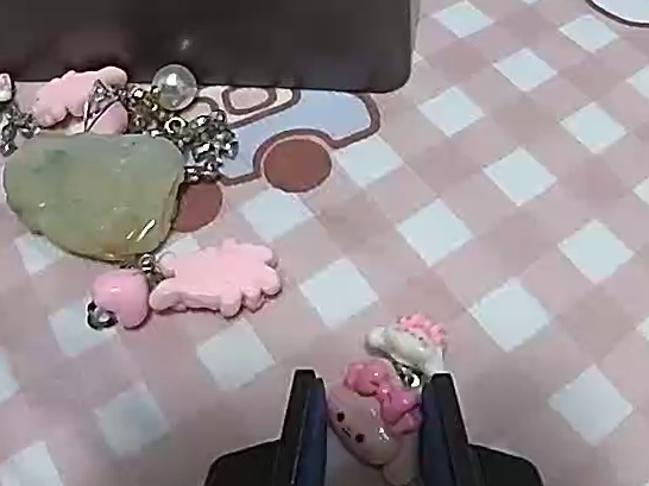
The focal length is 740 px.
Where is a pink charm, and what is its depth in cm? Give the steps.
Position in the image: (227, 278)
Opposite edges: (160, 272), (281, 283)
Size in pixels = sqrt((281 - 160)^2 + (283 - 272)^2) = 121 px
Physical size: about 2.5 cm
Distance from the camera = focal length * physical size / size in pixels = 740 * 2.5 / 121 = 15.3 cm
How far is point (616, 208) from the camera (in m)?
0.154
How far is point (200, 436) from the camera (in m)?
0.129
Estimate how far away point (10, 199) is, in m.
0.154
